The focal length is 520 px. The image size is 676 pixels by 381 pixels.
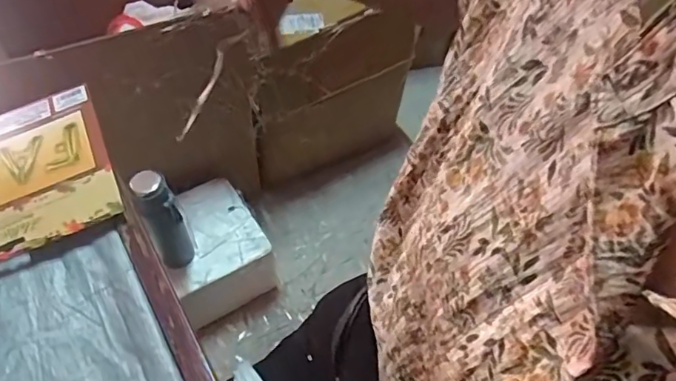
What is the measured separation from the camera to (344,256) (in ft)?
4.09

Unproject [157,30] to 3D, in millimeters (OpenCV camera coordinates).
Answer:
(-299, -264, 855)

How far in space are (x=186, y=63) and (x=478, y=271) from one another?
79.4 centimetres

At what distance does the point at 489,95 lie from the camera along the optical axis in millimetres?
277

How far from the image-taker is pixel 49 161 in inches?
17.49

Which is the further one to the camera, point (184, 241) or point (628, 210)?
point (184, 241)

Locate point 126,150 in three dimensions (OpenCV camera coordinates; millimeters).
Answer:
(-422, -81, 1020)

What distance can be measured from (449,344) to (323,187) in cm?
113.3

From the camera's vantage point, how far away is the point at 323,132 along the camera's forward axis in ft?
4.14

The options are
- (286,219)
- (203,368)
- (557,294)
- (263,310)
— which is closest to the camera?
(557,294)

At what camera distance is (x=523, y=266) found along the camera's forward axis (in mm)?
242

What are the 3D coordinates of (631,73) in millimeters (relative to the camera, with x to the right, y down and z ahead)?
(100, -40, 190)

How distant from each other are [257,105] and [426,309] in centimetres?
85.7

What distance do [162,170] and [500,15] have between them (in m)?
0.90

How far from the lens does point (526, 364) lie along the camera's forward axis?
23.1cm

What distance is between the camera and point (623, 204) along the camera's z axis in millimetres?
189

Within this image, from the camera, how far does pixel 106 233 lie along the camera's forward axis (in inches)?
16.46

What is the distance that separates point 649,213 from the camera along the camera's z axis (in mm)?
182

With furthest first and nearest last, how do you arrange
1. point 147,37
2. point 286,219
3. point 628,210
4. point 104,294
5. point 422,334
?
point 286,219 → point 147,37 → point 104,294 → point 422,334 → point 628,210

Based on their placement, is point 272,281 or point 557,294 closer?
point 557,294

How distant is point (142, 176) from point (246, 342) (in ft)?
1.48

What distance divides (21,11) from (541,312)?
1.37 metres

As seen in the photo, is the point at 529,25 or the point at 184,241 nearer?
the point at 529,25
